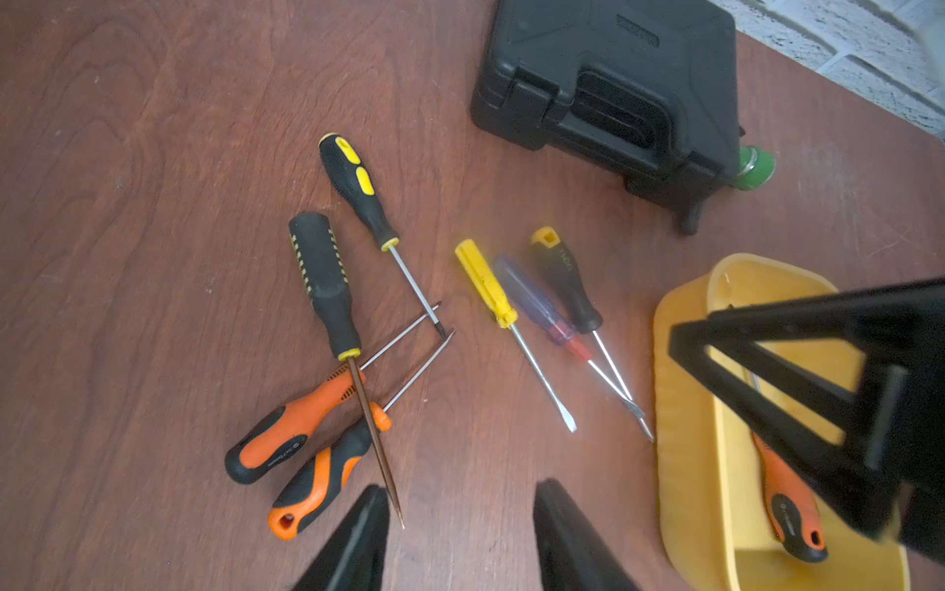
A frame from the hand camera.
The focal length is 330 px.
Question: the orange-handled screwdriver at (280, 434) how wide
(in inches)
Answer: Around 1 in.

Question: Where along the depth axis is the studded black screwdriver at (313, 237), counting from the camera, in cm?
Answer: Around 21 cm.

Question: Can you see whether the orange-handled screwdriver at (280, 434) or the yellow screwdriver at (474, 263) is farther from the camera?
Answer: The yellow screwdriver.

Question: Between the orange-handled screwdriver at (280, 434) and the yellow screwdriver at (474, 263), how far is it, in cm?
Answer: Around 16 cm.

